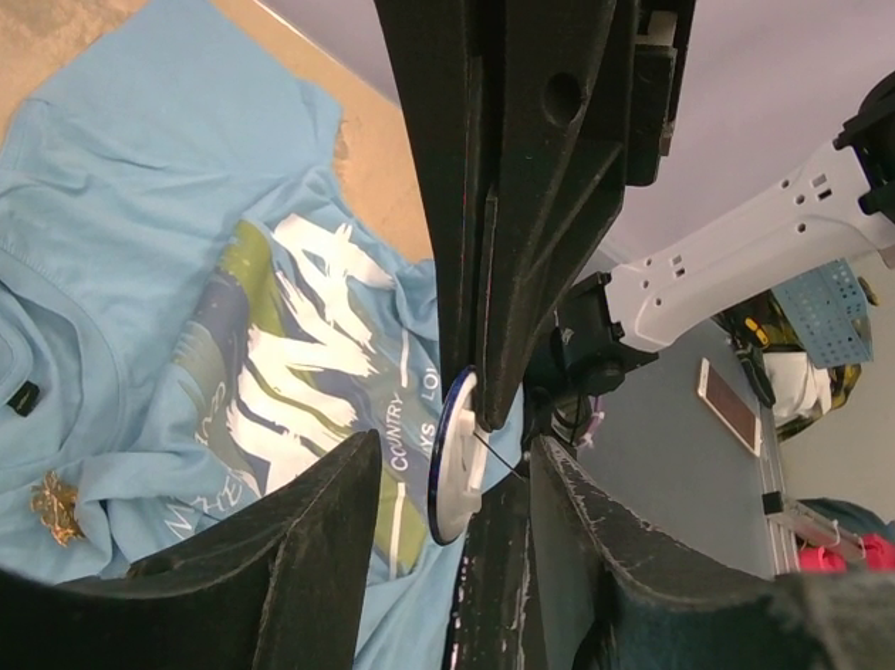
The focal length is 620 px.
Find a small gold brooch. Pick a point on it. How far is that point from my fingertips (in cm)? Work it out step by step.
Where the fingertips would meet: at (454, 445), depth ≈ 14.8 cm
Small gold brooch: at (53, 503), depth ≈ 30.0 cm
Ahead = object depth - fingertip depth = 30.0 - 14.8 = 15.2 cm
Right of the fingertips ≈ -20.6 cm
Down from the fingertips ≈ 5.5 cm
Distance = √(ahead² + right² + down²) = √(15.2² + (-20.6)² + 5.5²) = 26.2 cm
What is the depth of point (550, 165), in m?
0.125
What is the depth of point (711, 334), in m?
0.942
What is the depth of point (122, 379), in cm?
36.0
